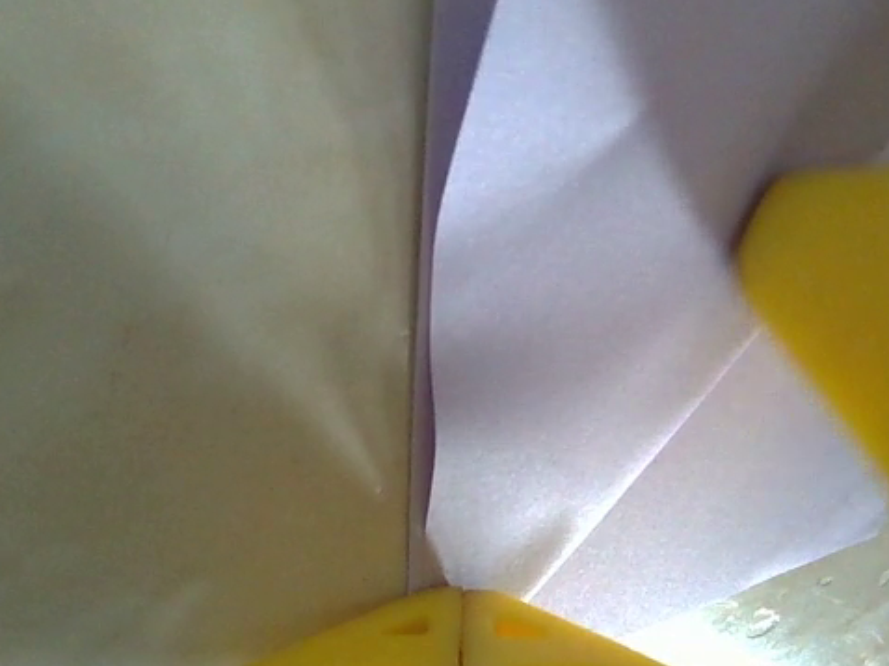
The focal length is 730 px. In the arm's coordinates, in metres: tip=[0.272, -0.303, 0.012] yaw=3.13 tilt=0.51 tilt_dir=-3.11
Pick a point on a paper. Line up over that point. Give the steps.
Paper: at (638, 464)
Where the gripper would land: (456, 621)
Gap right in the picture: about 0.028 m
Gap up in the picture: about 0.015 m
Picture right, in the arm's axes = (cos(yaw), sin(yaw)) = (cos(3.13), sin(3.13)) = (-1.000, 0.012)
Picture up, in the arm's axes = (-sin(yaw), cos(yaw)) = (-0.012, -1.000)
Move = gap right * picture right + gap up * picture up = 0.028 * (-1.000, 0.012) + 0.015 * (-0.012, -1.000) = (-0.028, -0.015) m
Target = tip + move = (0.272, -0.303) + (-0.028, -0.015) = (0.244, -0.318) m
Distance to move = sqrt((-0.028)^2 + (-0.015)^2) = 0.032 m
Lined up already (within 0.02 m)? 0.032 >= 0.02, so no
